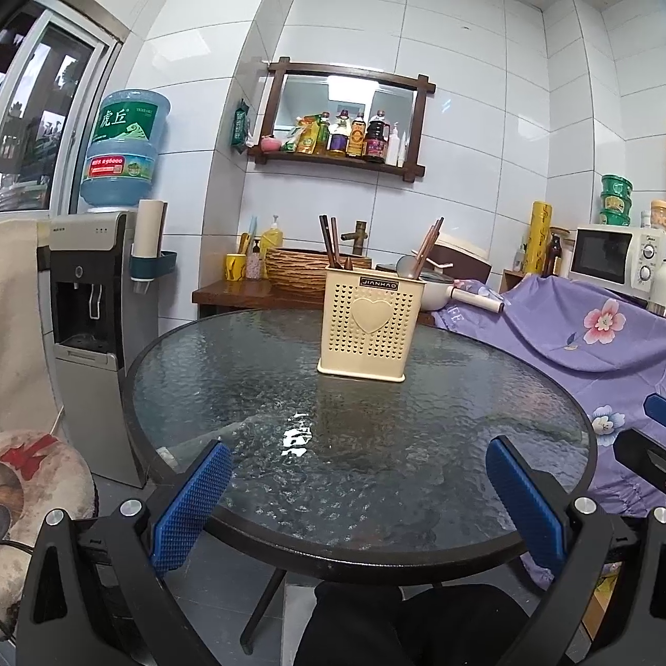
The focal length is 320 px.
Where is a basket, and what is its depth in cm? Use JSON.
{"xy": [370, 312], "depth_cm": 44.6}
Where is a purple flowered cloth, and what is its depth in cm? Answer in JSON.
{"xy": [603, 347], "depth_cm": 73.9}
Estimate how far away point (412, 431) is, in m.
0.354
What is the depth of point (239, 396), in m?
0.372
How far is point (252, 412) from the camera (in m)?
0.344
